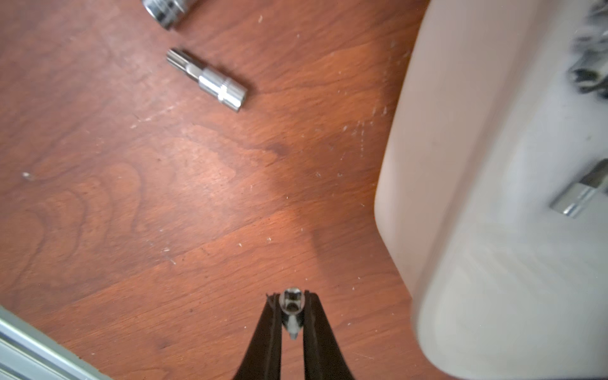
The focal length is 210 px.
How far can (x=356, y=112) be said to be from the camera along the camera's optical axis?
0.10 meters

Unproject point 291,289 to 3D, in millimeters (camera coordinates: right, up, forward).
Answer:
(-1, -40, 90)

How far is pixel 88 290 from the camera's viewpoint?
0.448 ft

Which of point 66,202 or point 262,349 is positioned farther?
point 66,202

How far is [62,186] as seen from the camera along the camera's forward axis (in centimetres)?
10.6

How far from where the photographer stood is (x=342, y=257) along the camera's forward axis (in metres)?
0.14

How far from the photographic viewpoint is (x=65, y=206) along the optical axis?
111 millimetres

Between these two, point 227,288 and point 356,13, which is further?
point 227,288

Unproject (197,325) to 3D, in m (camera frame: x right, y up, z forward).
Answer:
(-0.072, -0.097, 0.159)

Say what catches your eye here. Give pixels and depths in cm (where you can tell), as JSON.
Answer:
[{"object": "white storage box", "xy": [427, 165]}, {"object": "reddish-brown desktop", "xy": [165, 198], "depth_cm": 11.3}]

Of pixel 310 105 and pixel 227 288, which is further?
pixel 227 288

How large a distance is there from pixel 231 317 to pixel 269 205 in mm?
95

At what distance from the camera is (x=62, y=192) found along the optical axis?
10.7 centimetres

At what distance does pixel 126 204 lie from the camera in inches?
4.44

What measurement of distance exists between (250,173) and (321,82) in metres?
0.05

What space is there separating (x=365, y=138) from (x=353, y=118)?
0.037 feet

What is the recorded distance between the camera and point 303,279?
0.15 metres

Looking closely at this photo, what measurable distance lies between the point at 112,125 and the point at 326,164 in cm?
10.1
